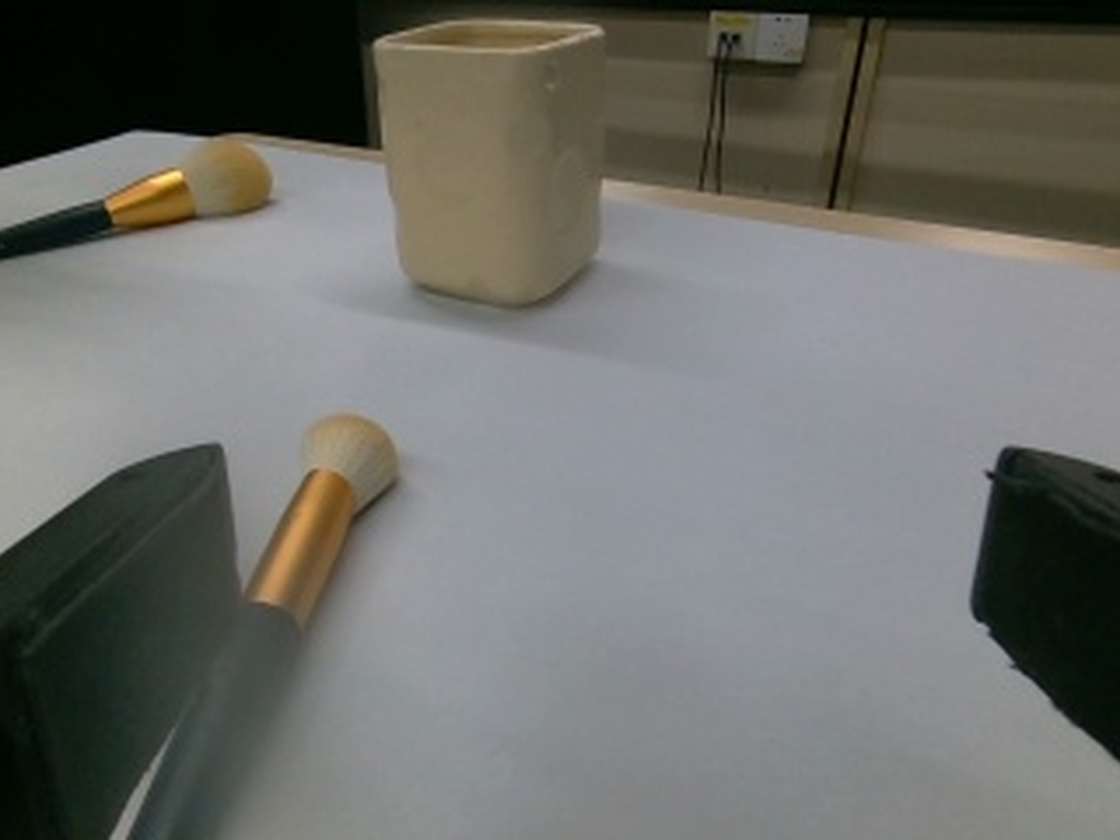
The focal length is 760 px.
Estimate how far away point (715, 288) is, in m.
0.360
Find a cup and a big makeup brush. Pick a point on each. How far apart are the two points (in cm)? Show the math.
Cup: pixel (488, 82), depth ≈ 28.8 cm
Big makeup brush: pixel (218, 183), depth ≈ 45.0 cm
Difference across the image ≈ 17.0 cm
Depth difference = 45.0 - 28.8 = 16.2 cm
Straight-line distance = sqrt(difference across the image^2 + depth difference^2) = sqrt(17.0^2 + 16.2^2) = 23.5 cm
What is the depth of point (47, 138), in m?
1.216
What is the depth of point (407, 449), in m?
0.258
